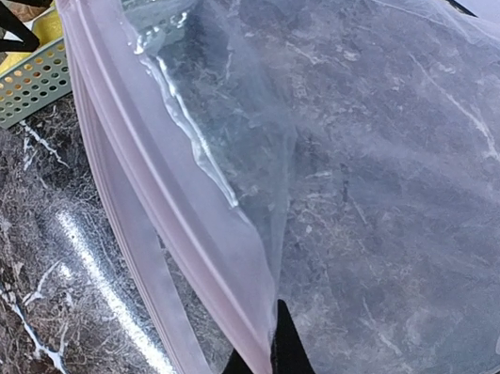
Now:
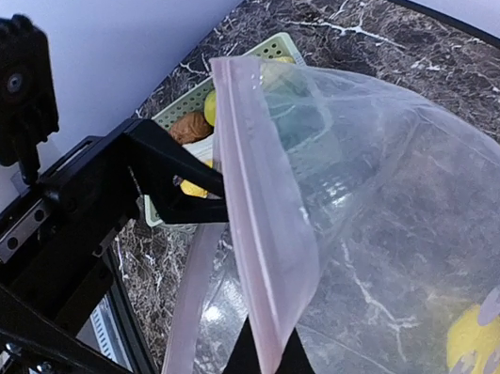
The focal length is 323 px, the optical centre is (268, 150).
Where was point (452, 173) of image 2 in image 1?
[314, 59]
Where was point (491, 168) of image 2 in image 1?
[363, 61]
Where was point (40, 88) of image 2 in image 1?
moved
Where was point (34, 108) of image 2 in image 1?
moved
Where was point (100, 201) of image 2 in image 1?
moved
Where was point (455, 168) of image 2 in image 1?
[318, 55]
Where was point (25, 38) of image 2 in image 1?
moved
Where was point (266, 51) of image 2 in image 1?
out of view
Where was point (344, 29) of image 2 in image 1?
out of view
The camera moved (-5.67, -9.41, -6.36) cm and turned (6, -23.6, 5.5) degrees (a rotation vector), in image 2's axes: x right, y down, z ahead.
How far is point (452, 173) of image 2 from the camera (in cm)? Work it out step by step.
In image 1: (314, 59)
Lens distortion: too large to triangulate
Depth ≈ 33.1 cm
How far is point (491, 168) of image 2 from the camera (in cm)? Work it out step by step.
In image 1: (363, 61)
Lens distortion: too large to triangulate
Depth ≈ 31.1 cm
